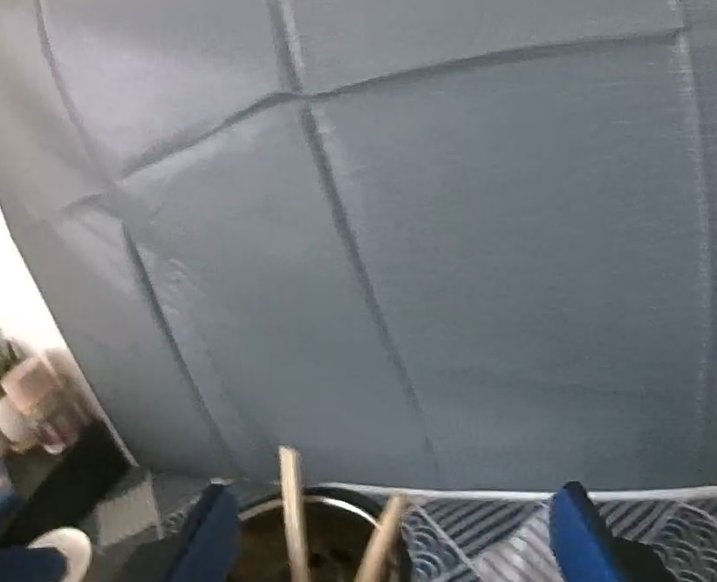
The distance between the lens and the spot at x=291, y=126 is 30.6 cm.
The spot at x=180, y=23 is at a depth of 30.1 cm.
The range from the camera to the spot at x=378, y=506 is 21.4 cm.
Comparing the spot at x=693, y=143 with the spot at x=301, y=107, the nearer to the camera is the spot at x=693, y=143.
